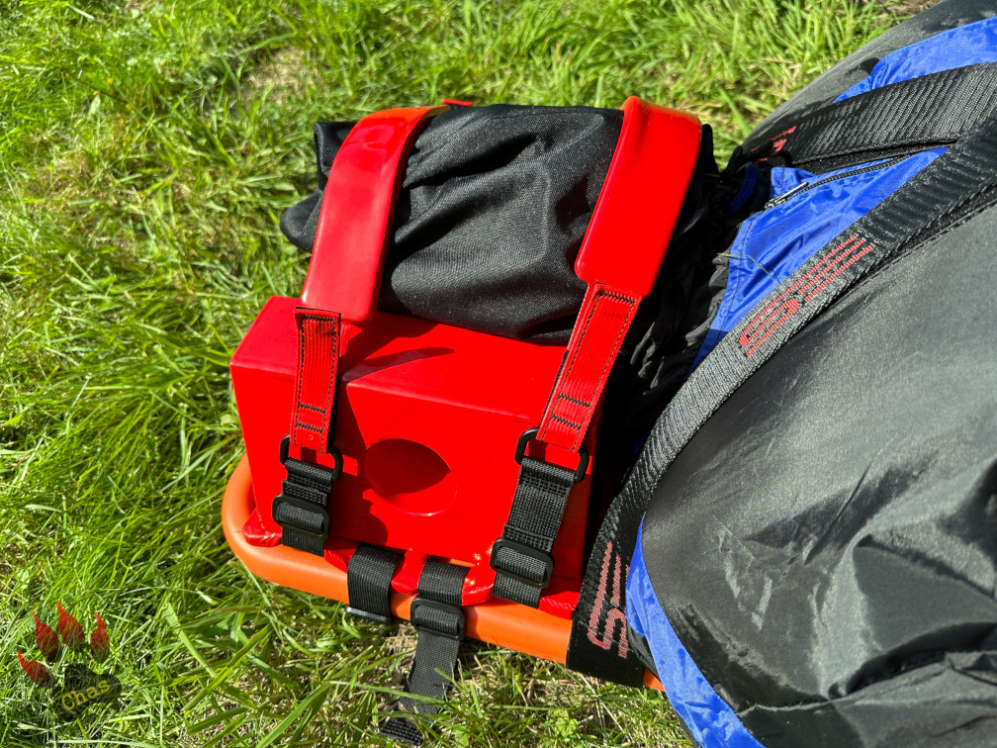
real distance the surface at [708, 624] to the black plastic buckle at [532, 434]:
6.0 in.
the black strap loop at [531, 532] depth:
27.4 in.
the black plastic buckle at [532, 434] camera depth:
25.8 in.
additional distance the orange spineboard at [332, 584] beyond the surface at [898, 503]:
10.5 in.
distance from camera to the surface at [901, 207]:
22.8 in.
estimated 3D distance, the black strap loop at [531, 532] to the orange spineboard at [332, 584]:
7.3 in.
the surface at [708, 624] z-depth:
23.5 in.
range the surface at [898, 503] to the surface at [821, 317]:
4.5 in.
